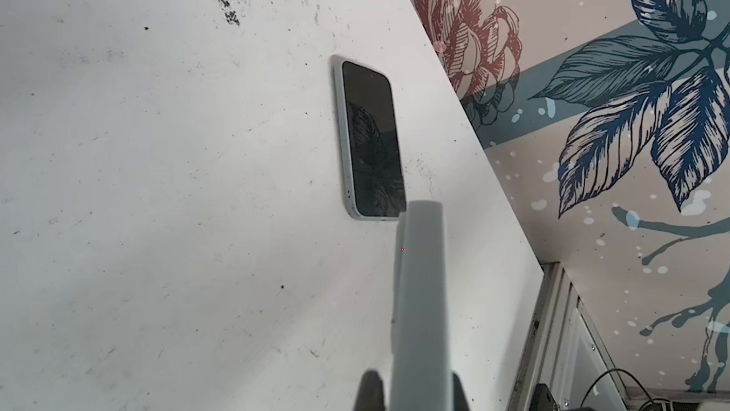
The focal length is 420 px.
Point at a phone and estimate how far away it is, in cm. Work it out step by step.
Position in the image: (374, 184)
Endpoints: (363, 65), (377, 219)
Size in pixels = sqrt((377 - 363)^2 + (219 - 65)^2) = 155 px
Physical size: about 14.9 cm
Depth = focal length * physical size / size in pixels = 420 * 14.9 / 155 = 40.4 cm
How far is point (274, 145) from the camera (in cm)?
33.7
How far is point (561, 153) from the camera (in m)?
0.63
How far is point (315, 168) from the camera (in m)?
0.36
